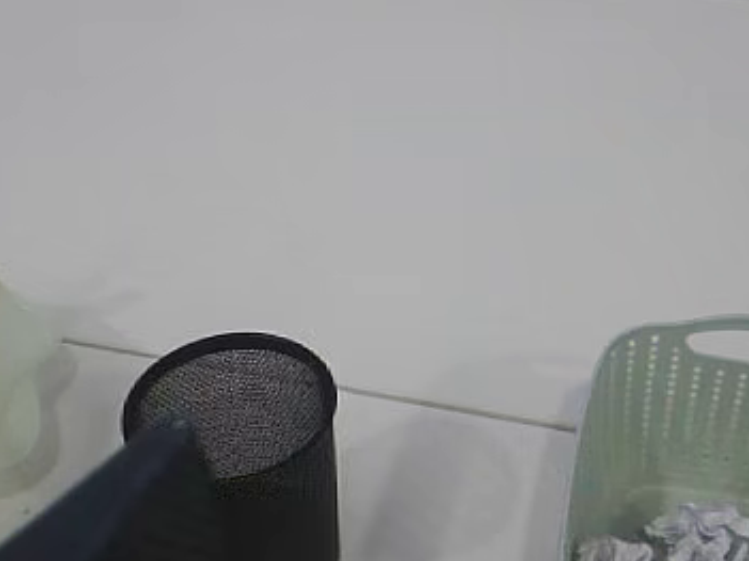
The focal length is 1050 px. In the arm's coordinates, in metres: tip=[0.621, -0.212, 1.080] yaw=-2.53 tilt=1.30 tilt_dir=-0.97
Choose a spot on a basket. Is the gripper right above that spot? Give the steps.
Basket: at (681, 421)
Where the gripper would land: below the picture
Error right in the picture ~ 0.114 m
Error up in the picture ~ 0.250 m
Picture right, in the arm's axes = (cos(yaw), sin(yaw)) = (cos(-2.53), sin(-2.53)) = (-0.819, -0.574)
Picture up, in the arm's axes = (-sin(yaw), cos(yaw)) = (0.574, -0.819)
Move = error right * picture right + error up * picture up = 0.114 * (-0.819, -0.574) + 0.250 * (0.574, -0.819) = (0.050, -0.270) m
Goal = tip + move = (0.621, -0.212) + (0.050, -0.270) = (0.671, -0.482) m
Distance to move = sqrt(0.050**2 + (-0.270)**2) = 0.275 m
Lined up (within 0.02 m)? 0.275 >= 0.02, so no
